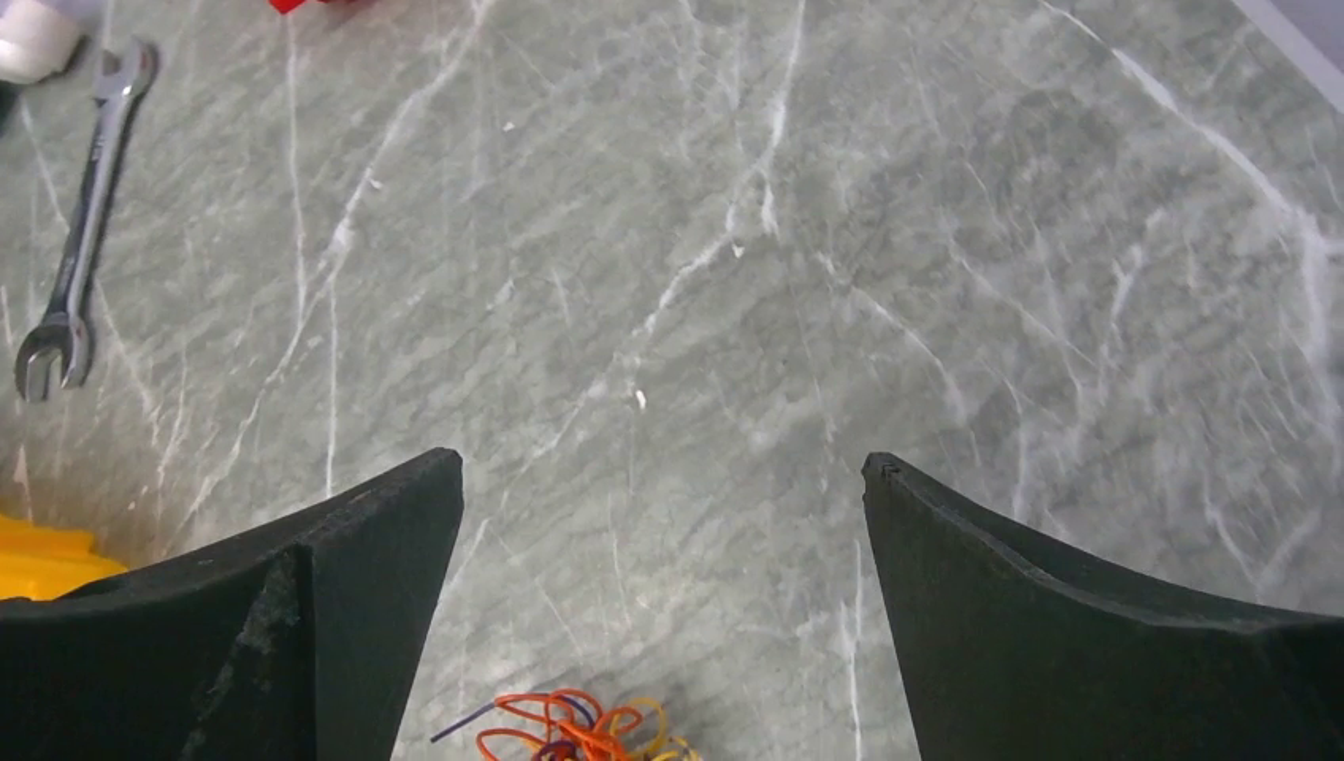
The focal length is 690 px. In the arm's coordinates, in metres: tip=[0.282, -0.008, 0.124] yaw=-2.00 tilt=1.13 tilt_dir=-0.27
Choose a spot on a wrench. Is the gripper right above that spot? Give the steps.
Wrench: pixel (57, 340)
Going straight down, the gripper lands at: (767, 496)
Gap right in the picture ≈ -0.397 m
Gap up in the picture ≈ 0.091 m
Picture right, in the arm's axes = (cos(yaw), sin(yaw)) = (cos(-2.00), sin(-2.00)) = (-0.416, -0.909)
Picture up, in the arm's axes = (-sin(yaw), cos(yaw)) = (0.909, -0.416)
Move = gap right · picture right + gap up · picture up = -0.397 · (-0.416, -0.909) + 0.091 · (0.909, -0.416) = (0.248, 0.323) m
Target = tip + move = (0.282, -0.008) + (0.248, 0.323) = (0.530, 0.315) m
Length of the move = √(0.248² + 0.323²) = 0.407 m
Lined up (within 0.02 m)? 0.407 ≥ 0.02, so no
